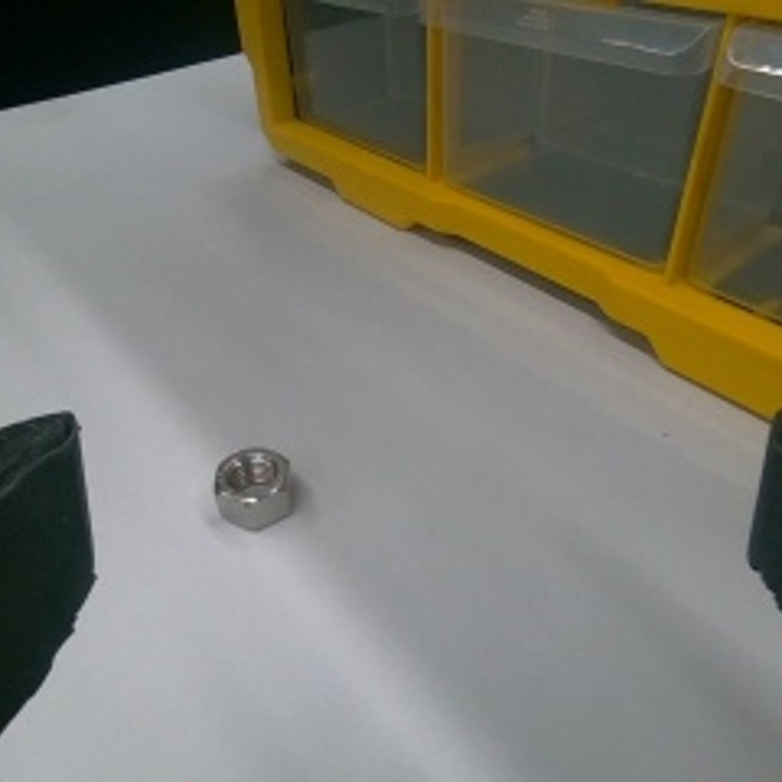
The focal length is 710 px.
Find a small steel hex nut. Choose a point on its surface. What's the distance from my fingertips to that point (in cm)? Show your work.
Where the fingertips would meet: pixel (413, 432), depth ≈ 11.2 cm
Small steel hex nut: pixel (249, 477), depth ≈ 20.8 cm
Forward = object depth - fingertip depth = 20.8 - 11.2 = 9.6 cm
Right of the fingertips ≈ -4.0 cm
Down from the fingertips ≈ 1.9 cm
Distance = √(forward² + right² + down²) = √(9.6² + (-4.0)² + 1.9²) = 10.6 cm
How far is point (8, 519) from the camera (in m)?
0.074
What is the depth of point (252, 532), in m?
0.201
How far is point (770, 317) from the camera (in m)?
0.221
